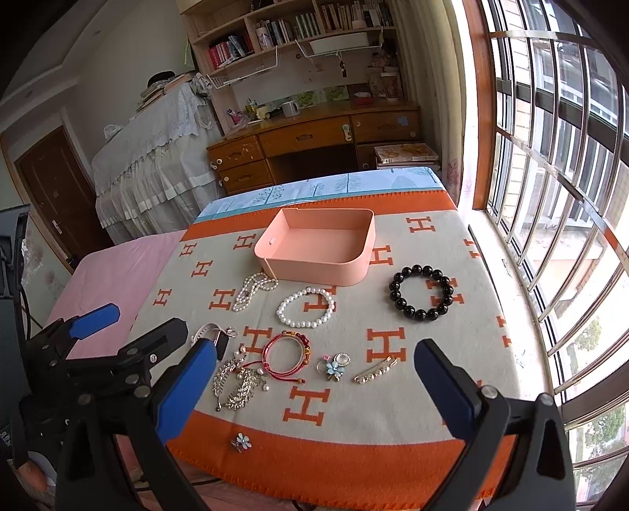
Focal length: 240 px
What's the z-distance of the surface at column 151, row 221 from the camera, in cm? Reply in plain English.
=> The camera is separated from the surface at column 151, row 221 by 148.5 cm.
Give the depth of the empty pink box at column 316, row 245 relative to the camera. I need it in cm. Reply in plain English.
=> From where the picture was taken, the empty pink box at column 316, row 245 is about 41.5 cm away.
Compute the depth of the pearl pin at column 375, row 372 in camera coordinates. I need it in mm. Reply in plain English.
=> From the viewpoint of this photo, the pearl pin at column 375, row 372 is 245 mm away.
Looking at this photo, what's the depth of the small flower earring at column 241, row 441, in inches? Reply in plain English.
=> In this image, the depth of the small flower earring at column 241, row 441 is roughly 8.4 in.
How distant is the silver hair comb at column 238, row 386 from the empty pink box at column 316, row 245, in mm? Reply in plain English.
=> From the empty pink box at column 316, row 245 to the silver hair comb at column 238, row 386 it is 261 mm.
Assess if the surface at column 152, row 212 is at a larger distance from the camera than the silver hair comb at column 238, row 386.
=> Yes
